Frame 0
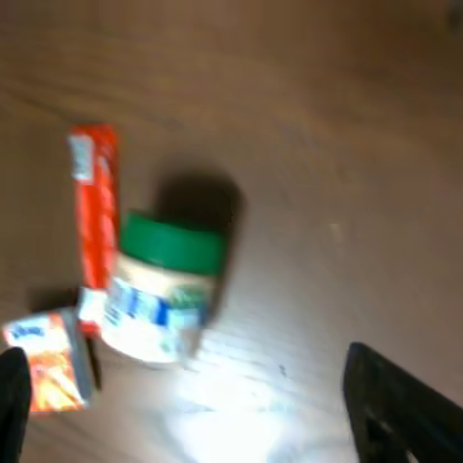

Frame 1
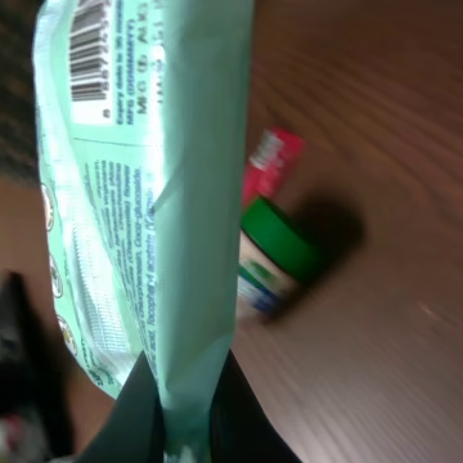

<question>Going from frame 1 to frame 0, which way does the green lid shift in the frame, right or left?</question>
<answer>left</answer>
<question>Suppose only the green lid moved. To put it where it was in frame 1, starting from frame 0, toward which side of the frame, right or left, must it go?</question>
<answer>right</answer>
